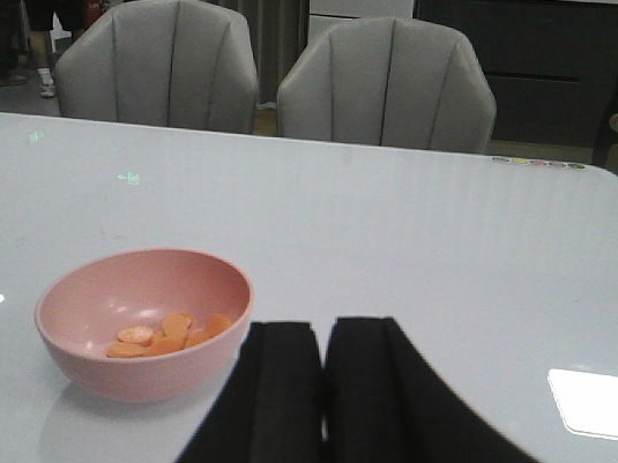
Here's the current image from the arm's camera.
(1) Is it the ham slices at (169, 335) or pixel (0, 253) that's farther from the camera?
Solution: Pixel (0, 253)
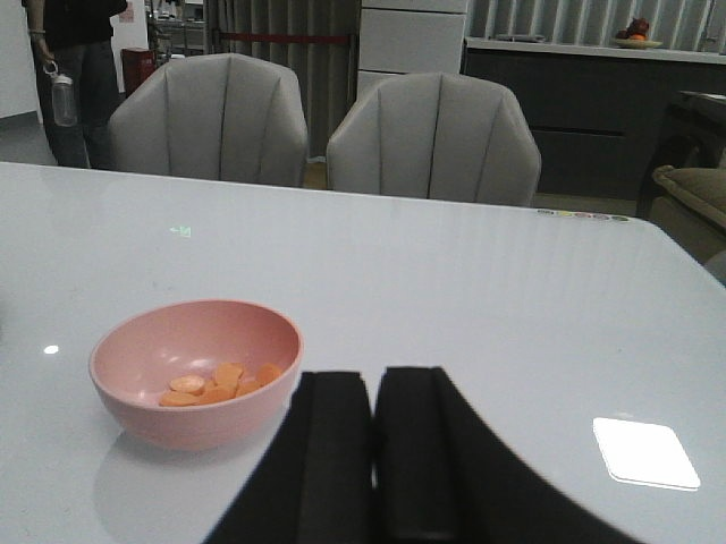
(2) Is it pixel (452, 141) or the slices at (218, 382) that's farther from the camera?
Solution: Pixel (452, 141)
